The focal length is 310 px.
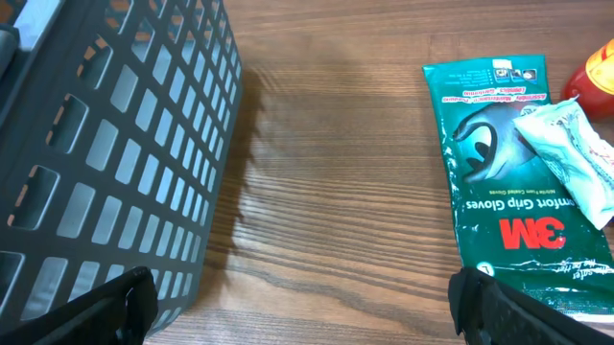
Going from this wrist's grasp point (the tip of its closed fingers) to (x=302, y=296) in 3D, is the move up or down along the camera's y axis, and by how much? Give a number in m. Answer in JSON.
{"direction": "down", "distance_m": 0.097}

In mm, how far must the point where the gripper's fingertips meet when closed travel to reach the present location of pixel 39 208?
126

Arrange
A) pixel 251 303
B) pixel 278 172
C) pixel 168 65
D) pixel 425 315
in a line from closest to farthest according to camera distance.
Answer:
pixel 168 65
pixel 425 315
pixel 251 303
pixel 278 172

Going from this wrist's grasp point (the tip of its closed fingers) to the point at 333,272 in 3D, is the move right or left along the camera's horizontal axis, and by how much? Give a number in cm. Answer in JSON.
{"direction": "right", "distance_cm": 2.8}

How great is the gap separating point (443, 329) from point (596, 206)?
18.4 cm

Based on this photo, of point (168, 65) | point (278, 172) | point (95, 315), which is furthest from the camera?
point (278, 172)

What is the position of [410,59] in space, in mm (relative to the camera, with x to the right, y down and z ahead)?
(136, -152, 415)

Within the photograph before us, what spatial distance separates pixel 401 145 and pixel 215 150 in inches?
8.50

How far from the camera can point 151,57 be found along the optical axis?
0.663 ft

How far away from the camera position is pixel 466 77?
1.226 feet

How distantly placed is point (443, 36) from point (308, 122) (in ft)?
0.724

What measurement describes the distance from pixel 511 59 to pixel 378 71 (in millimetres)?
158

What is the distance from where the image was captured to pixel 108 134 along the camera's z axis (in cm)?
17.3

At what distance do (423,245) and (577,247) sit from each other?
5.45 inches

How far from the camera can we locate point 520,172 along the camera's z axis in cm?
32.3

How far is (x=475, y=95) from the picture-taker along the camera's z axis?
362 mm

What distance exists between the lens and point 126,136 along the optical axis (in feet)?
0.615

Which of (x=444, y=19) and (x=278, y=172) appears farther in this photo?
(x=444, y=19)

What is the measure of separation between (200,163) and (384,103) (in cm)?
23.6

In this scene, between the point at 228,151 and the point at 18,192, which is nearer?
the point at 18,192

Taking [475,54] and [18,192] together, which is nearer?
[18,192]

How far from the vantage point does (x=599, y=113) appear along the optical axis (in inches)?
13.34

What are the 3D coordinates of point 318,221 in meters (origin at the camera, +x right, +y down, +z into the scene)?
(0.011, 0.055, 0.354)

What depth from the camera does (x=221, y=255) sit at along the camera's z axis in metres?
0.357

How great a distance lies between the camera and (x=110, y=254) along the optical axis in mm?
185

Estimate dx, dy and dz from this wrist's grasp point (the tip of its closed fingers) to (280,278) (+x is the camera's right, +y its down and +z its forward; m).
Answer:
(-0.029, 0.081, 0.243)

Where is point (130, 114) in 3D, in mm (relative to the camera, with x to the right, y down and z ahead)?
(-108, -36, 189)
